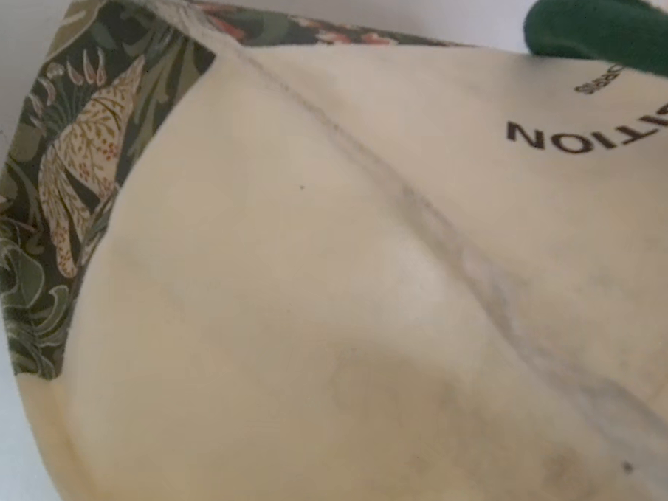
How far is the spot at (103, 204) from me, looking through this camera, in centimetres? approx. 16.7 centimetres
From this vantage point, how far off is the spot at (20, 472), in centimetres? approx. 19.1 centimetres
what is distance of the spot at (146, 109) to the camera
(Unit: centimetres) approx. 16.1 centimetres
